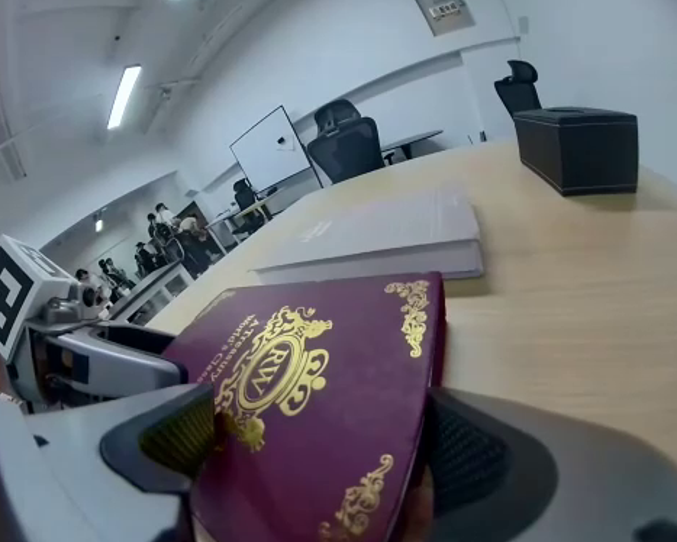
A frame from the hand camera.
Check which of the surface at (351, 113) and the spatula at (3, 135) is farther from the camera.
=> I'd need a view that shows the spatula, and this one doesn't.
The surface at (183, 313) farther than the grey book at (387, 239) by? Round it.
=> My estimate is 0.16 metres.
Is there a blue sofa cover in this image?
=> no
